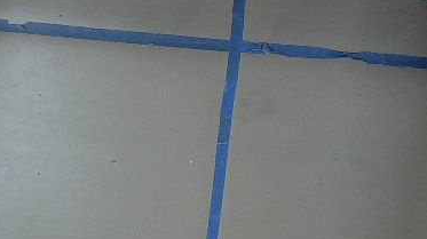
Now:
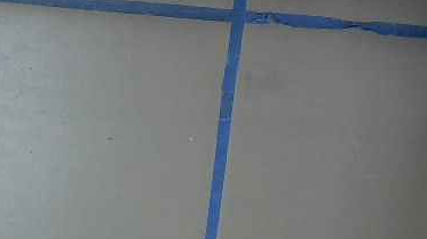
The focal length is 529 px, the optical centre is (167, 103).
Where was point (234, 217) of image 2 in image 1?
[232, 237]
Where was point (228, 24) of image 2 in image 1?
[226, 53]
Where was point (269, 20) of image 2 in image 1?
[264, 49]
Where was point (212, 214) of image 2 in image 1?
[211, 234]
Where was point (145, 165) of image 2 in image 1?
[148, 187]
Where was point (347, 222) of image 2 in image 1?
out of view
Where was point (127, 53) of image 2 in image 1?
[131, 80]
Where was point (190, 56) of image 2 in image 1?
[190, 84]
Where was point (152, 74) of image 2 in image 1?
[154, 101]
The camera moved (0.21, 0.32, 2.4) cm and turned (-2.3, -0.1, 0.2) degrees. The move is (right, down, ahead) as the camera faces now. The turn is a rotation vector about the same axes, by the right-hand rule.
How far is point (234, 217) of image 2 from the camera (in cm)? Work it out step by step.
In image 1: (232, 237)
Lens distortion: small
Corrected for the turn = (232, 237) rotated by (2.3, 0.1, -0.2) degrees = (233, 214)
Parallax in y = 214 − 217 = -3 px, too small to triangulate
Depth by eye ≈ 45.7 cm
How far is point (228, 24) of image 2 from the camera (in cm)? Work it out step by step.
In image 1: (226, 53)
Lens distortion: small
Corrected for the turn = (226, 53) rotated by (2.3, 0.1, -0.2) degrees = (227, 31)
Parallax in y = 31 − 24 = 7 px, too small to triangulate
Depth by eye ≈ 42.0 cm
